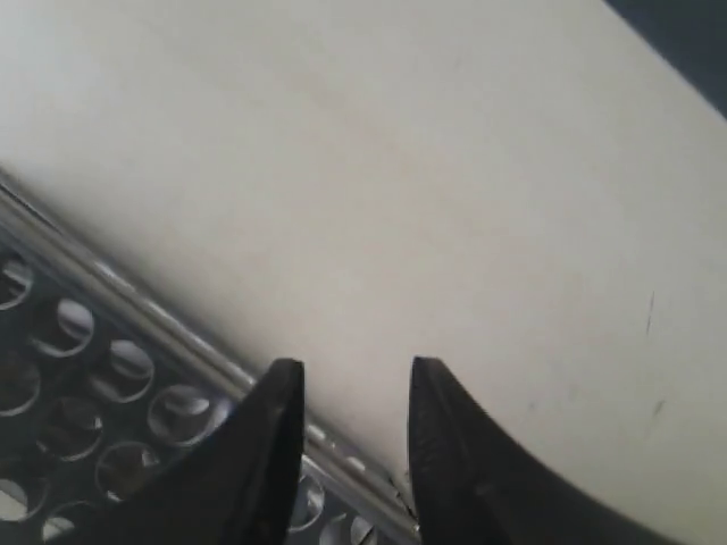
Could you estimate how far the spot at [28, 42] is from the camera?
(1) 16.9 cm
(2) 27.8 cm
2
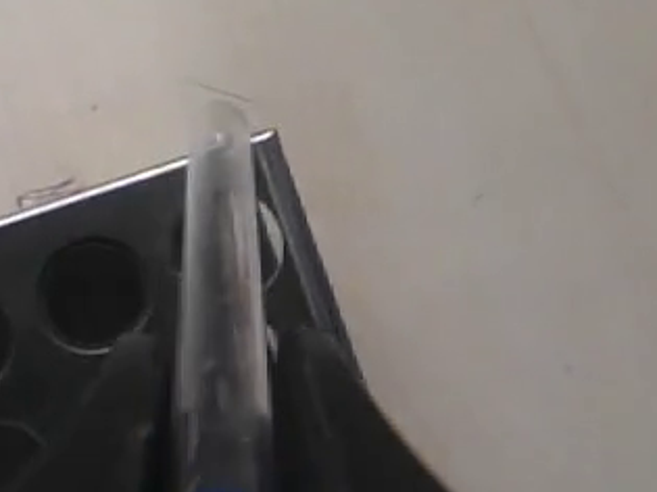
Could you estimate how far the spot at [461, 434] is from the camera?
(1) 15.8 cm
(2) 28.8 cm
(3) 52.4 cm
2
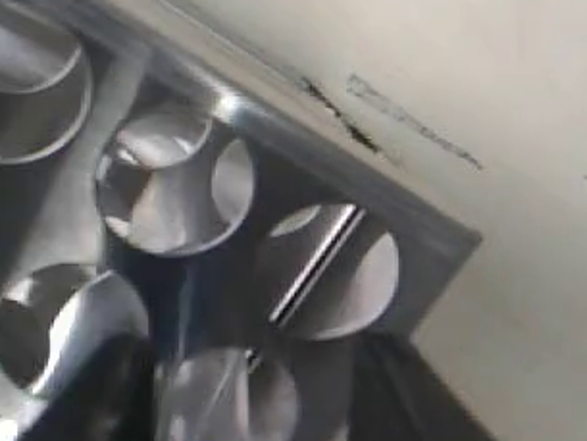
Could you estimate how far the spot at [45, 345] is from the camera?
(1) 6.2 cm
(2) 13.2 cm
2
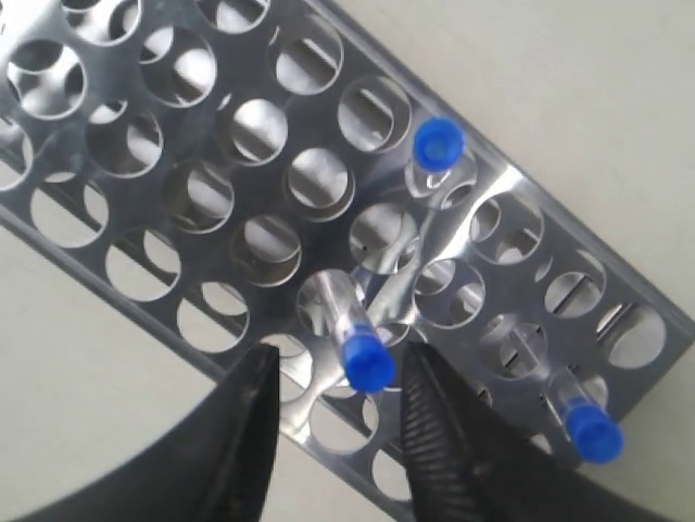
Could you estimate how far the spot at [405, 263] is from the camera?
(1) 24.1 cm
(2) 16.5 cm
2
